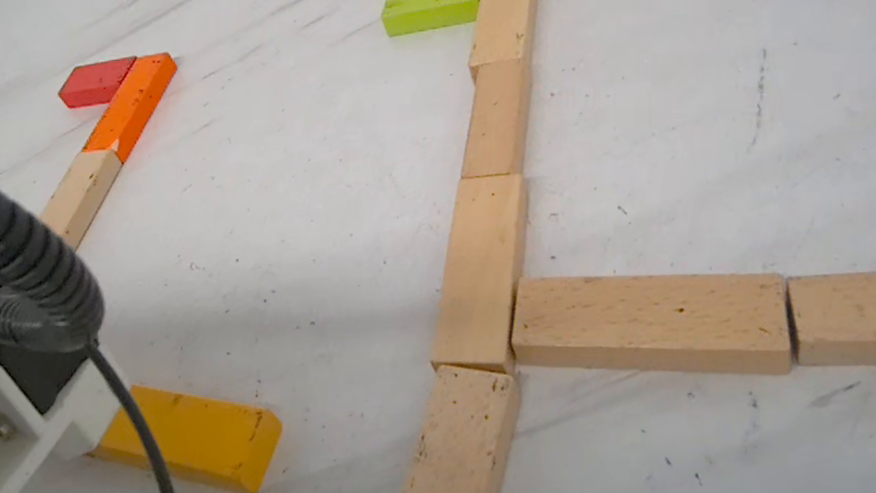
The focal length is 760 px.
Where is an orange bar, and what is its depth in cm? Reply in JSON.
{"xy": [149, 79], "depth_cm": 51.9}
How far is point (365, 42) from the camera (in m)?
0.470
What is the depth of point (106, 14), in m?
0.650
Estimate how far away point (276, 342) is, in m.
0.344
